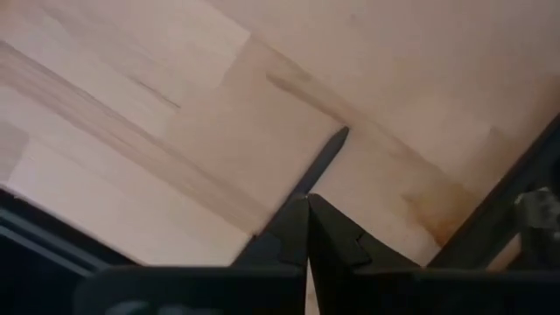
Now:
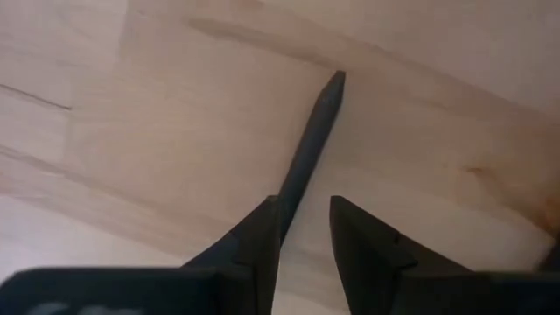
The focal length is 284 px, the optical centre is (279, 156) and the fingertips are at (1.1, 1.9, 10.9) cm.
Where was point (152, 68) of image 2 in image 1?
[238, 96]
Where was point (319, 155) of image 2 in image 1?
[321, 175]
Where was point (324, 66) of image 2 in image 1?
[338, 122]
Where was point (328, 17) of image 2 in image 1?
[347, 95]
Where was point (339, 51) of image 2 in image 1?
[349, 114]
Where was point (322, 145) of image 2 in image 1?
[324, 169]
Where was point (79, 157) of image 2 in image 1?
[175, 137]
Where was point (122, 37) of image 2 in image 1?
[227, 73]
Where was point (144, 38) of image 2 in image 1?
[239, 78]
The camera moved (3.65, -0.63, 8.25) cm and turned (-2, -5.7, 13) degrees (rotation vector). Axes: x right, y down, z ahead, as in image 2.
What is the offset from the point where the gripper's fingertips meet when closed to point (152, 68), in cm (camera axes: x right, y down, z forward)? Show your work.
Same point in image 1: (238, 96)
Lens distortion: small
Corrected for the turn = (238, 96) rotated by (2, 5.7, -13) degrees = (253, 94)
Parallax in x = 253 − 152 = 101 px
Pixels from centre = 253 − 279 = -26 px
Depth = (focal length × move right − pixels from centre × move ahead) / parallax = (284 × 3.65 − (-26) × 8.25) / 101 = (1036.6 − (-214.5)) / 101 = 1251.1 / 101 = 12.4 cm
Right of the camera = (x − centre x) × depth / focal length = (152 − 279) × 12.4 / 284 = -5.5 cm
Down from the camera = (y − centre y) × depth / focal length = (68 − 156) × 12.4 / 284 = -3.8 cm
Offset = (right, down, depth) − fingertips = (-5.5, -3.8, 12.4) − (1.1, 1.9, 10.9) = (-6.6, -5.7, 1.5) cm
Would the fingertips close on that exact spot? no
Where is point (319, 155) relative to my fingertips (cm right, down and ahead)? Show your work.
Same point in image 1: (321, 175)
Lens distortion: small
Corrected for the turn = (321, 175) rotated by (2, 5.7, -13) degrees = (352, 152)
Parallax in x = 352 − 319 = 33 px
Pixels from centre = 352 − 279 = 73 px
Depth = (focal length × move right − pixels from centre × move ahead) / parallax = (284 × 3.65 − 73 × 8.25) / 33 = (1036.6 − 602.25) / 33 = 434.35 / 33 = 13.2 cm
Right of the camera = (x − centre x) × depth / focal length = (319 − 279) × 13.2 / 284 = 1.9 cm
Down from the camera = (y − centre y) × depth / focal length = (155 − 156) × 13.2 / 284 = 0.0 cm
Offset = (right, down, depth) − fingertips = (1.9, 0.0, 13.2) − (1.1, 1.9, 10.9) = (0.8, -1.9, 2.3) cm
Would the fingertips close on that exact spot? no
